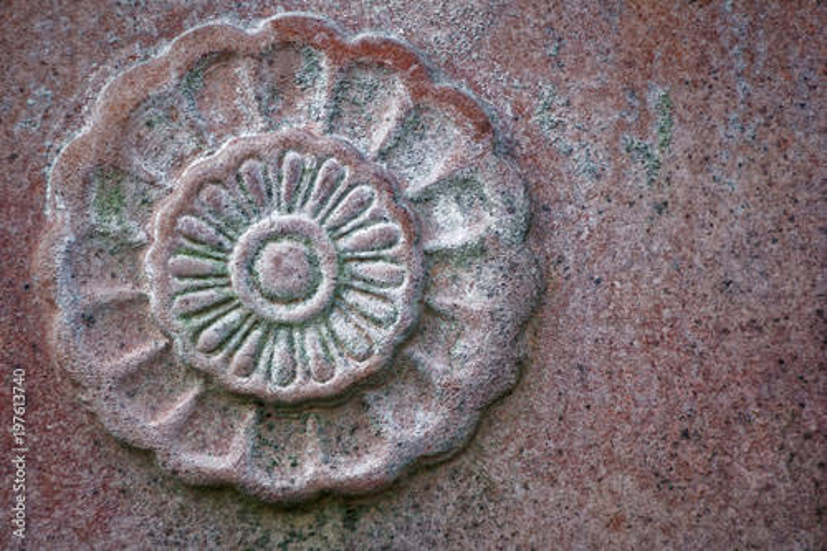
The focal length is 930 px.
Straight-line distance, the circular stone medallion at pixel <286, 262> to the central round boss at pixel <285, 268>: 3 millimeters.
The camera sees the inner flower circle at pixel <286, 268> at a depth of 365 millimeters.
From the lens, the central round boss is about 365 millimeters away.
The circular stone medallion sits 365 millimeters from the camera.
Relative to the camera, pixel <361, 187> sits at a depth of 370 millimeters.
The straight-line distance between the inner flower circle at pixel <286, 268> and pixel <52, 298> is 94 millimeters.
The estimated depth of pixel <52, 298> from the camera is 368 millimeters.
